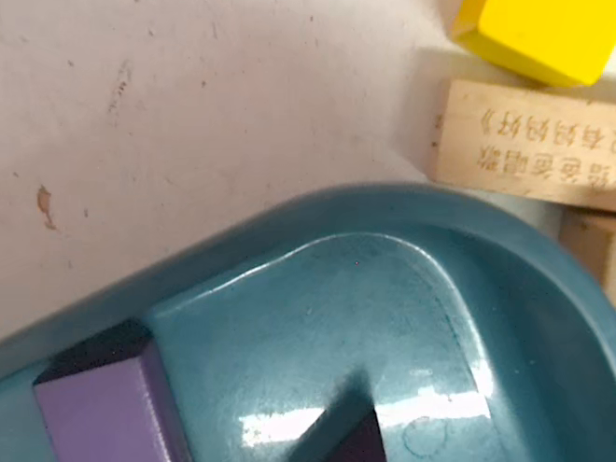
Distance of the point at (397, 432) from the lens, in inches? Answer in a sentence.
The estimated depth of the point at (397, 432) from the camera is 7.2 inches.
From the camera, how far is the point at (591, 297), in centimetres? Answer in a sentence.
The estimated depth of the point at (591, 297) from the camera is 10.5 centimetres.
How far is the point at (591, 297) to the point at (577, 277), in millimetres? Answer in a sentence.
The Euclidean distance from the point at (591, 297) to the point at (577, 277) measures 4 millimetres.
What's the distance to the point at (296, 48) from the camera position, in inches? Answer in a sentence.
Measured from the camera, the point at (296, 48) is 6.3 inches away.
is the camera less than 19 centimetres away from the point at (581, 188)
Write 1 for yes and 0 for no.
1
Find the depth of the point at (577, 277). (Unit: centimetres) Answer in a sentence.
The camera is separated from the point at (577, 277) by 10.5 centimetres.
